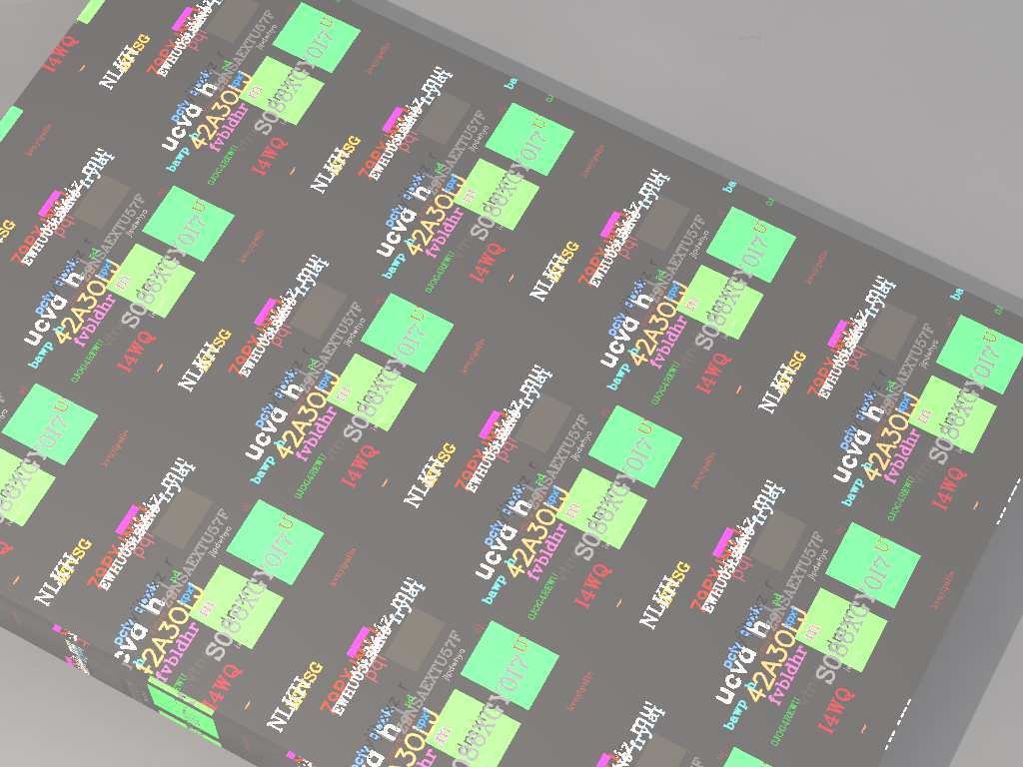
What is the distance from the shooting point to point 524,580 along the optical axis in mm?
534

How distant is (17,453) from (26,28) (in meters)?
0.130

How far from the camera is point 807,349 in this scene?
1.833ft

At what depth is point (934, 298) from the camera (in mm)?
565

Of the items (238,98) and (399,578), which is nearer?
(399,578)

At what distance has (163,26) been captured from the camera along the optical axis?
1.946ft

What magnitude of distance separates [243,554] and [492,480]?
0.057 metres

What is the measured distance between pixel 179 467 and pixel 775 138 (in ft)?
0.567

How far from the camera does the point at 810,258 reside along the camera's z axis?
56.9 cm

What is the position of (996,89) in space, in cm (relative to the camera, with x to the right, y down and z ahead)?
(12.1, -7.4, 61.7)

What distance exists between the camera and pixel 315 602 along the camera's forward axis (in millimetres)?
531

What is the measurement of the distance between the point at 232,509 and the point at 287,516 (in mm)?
12

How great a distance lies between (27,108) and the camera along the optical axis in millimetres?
583

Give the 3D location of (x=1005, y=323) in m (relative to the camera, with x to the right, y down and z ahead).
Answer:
(0.113, -0.014, 0.562)

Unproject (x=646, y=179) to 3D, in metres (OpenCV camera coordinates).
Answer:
(0.032, -0.048, 0.577)

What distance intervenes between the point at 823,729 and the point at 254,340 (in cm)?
15.4

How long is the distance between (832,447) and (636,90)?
0.117m

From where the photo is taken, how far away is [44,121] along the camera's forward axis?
58.1 cm

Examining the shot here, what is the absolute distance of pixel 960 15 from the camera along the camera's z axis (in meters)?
0.626

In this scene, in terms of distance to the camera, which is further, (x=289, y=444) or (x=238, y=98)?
(x=238, y=98)
